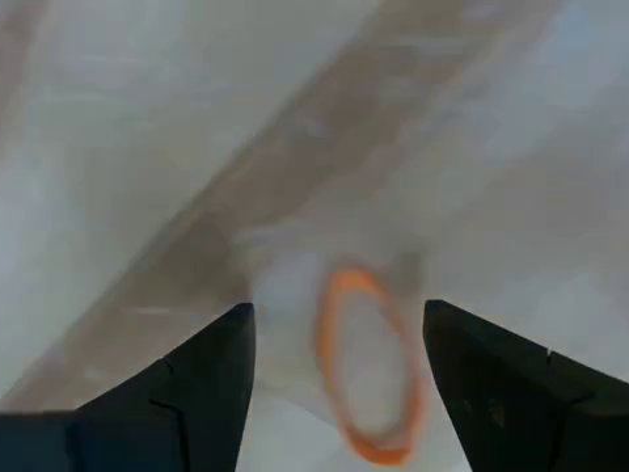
Guess how far pixel (463, 43) is from the lens. A rough figure will do. Answer: 9 cm
As seen in the photo, which lies farther from the camera: pixel (326, 193) or pixel (151, 371)? Answer: pixel (326, 193)
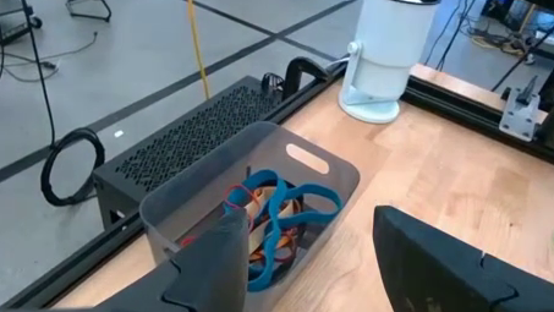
Guess how far pixel (143, 215) is from the lens. A rough figure will do. Answer: 34 cm
As seen in the photo, which lies farther from the camera: pixel (59, 122) or pixel (516, 283)? Answer: pixel (59, 122)
